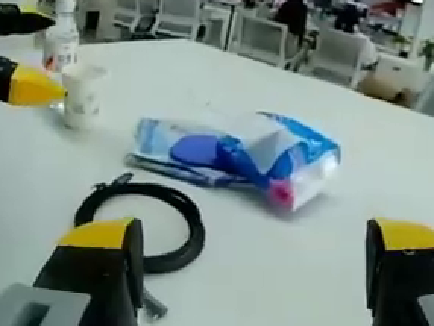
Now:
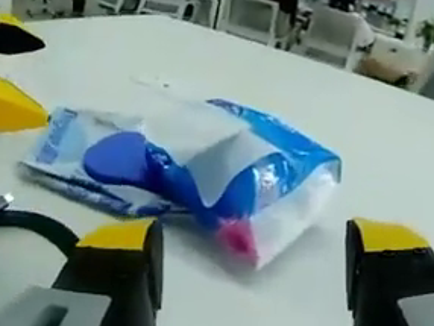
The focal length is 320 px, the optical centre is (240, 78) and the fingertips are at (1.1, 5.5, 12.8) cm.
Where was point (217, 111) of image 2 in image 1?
[264, 118]
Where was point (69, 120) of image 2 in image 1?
[153, 126]
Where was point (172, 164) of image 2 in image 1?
[236, 151]
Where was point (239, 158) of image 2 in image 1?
[280, 144]
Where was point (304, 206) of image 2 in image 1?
[320, 173]
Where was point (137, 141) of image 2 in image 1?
[211, 140]
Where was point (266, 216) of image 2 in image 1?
[299, 176]
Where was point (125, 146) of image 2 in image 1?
[197, 143]
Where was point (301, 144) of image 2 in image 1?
[316, 137]
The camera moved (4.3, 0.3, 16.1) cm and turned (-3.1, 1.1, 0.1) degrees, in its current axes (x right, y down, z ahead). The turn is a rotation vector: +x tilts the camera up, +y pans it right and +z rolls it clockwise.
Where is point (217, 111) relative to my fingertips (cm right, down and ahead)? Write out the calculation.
Match in image 1: (264, 118)
Lens distortion: small
Without the rotation = (264, 118) rotated by (3.1, -1.1, -0.1) degrees = (258, 100)
Parallax in x = 258 - 217 = 41 px
Pixels from centre = 258 - 240 = 18 px
Depth = (focal length * move right - pixels from centre * move ahead) / parallax = (320 * 4.3 - 18 * 16.1) / 41 = (1376 - 289.8) / 41 = 1086.2 / 41 = 26.5 cm
Right of the camera = (x - centre x) * depth / focal length = (217 - 240) * 26.5 / 320 = -1.9 cm
Down from the camera = (y - centre y) * depth / focal length = (111 - 78) * 26.5 / 320 = 2.7 cm
From the fingertips = (right, down, depth) - fingertips = (-1.9, 2.7, 26.5) - (1.1, 5.5, 12.8) = (-3.0, -2.8, 13.7) cm
Is that point where the fingertips would close? no
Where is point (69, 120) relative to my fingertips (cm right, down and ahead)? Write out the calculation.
Match in image 1: (153, 126)
Lens distortion: too large to triangulate
Estimated depth: about 29.9 cm
Right of the camera: about -18.0 cm
Down from the camera: about 4.4 cm
From the fingertips = (right, down, depth) - fingertips = (-18.0, 4.4, 29.9) - (1.1, 5.5, 12.8) = (-19.1, -1.1, 17.1) cm
Is that point where the fingertips would close? no
